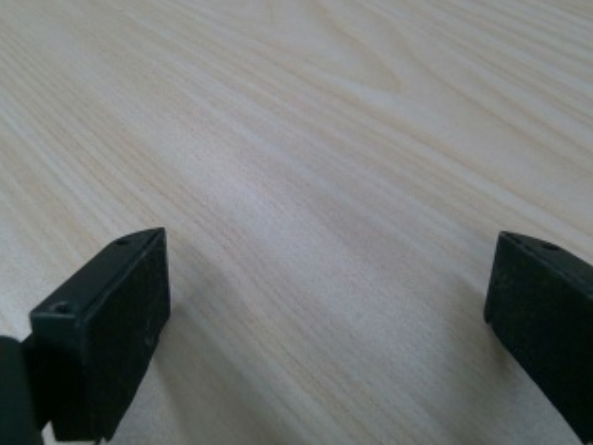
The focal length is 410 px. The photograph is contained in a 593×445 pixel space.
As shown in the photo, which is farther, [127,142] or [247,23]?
[247,23]

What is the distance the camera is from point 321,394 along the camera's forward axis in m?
0.09

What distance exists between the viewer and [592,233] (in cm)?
11.7

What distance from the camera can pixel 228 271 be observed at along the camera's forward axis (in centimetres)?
10.8

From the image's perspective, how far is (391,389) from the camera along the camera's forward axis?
96mm

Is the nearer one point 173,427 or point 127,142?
point 173,427

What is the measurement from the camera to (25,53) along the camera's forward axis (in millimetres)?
147

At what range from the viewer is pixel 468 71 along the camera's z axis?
14.7cm

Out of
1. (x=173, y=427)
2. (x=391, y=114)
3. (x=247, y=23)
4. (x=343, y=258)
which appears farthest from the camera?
(x=247, y=23)

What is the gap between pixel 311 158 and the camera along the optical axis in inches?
5.00

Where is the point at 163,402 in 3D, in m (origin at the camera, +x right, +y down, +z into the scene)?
(-0.030, 0.041, 0.093)

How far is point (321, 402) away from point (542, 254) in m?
0.06

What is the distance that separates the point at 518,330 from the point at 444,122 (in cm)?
7.7

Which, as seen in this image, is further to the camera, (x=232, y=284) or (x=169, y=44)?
(x=169, y=44)

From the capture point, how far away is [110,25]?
156 mm

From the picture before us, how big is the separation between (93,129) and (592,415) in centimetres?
14.3

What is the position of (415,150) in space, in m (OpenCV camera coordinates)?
(0.037, -0.023, 0.130)

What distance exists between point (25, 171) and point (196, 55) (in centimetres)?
6.9

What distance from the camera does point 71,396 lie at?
0.177 ft

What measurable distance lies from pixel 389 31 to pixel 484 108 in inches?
1.88

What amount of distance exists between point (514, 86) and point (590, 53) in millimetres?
37

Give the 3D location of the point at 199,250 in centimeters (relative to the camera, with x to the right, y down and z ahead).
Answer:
(-2.6, 0.8, 11.1)

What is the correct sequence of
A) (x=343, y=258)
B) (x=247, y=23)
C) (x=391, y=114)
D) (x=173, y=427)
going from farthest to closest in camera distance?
(x=247, y=23)
(x=391, y=114)
(x=343, y=258)
(x=173, y=427)
